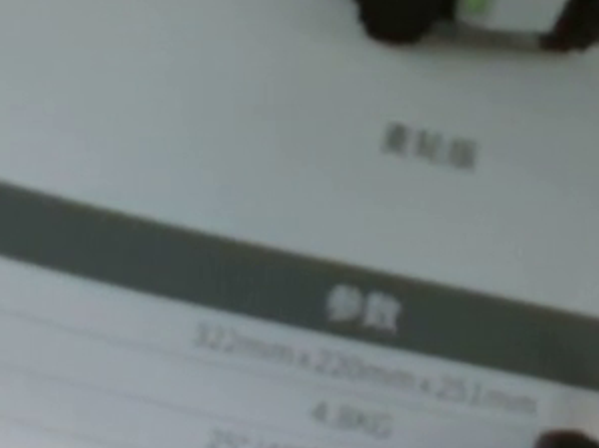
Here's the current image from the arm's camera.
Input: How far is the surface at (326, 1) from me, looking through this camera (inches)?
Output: ~4.8 in
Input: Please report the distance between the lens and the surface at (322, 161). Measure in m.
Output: ~0.124 m
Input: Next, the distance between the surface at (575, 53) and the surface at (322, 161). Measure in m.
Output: ~0.027 m
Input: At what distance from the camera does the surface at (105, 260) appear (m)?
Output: ~0.130 m
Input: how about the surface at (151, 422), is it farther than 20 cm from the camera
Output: no
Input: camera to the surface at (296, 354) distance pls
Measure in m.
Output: ~0.128 m
